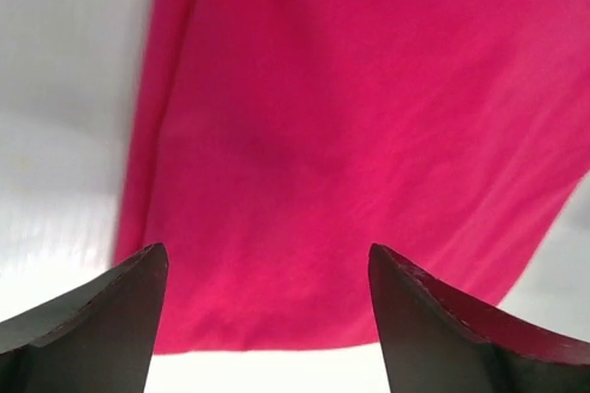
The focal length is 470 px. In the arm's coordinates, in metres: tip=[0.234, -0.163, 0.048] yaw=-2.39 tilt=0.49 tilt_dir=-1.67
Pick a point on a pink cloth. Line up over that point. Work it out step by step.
Pink cloth: pixel (407, 78)
Going straight down, the gripper lands at: (239, 209)
Offset right in the image: about 0.060 m
Offset up in the image: about 0.044 m
Image right, in the arm's axes = (cos(yaw), sin(yaw)) = (cos(-2.39), sin(-2.39)) = (-0.731, -0.683)
Image up, in the arm's axes = (-sin(yaw), cos(yaw)) = (0.683, -0.731)
Move = offset right * image right + offset up * image up = 0.060 * (-0.731, -0.683) + 0.044 * (0.683, -0.731) = (-0.014, -0.073) m
Goal = tip + move = (0.234, -0.163) + (-0.014, -0.073) = (0.220, -0.236) m
Distance to move = sqrt((-0.014)^2 + (-0.073)^2) = 0.074 m
Lined up before moving (within 0.02 m)? 0.074 >= 0.02, so no
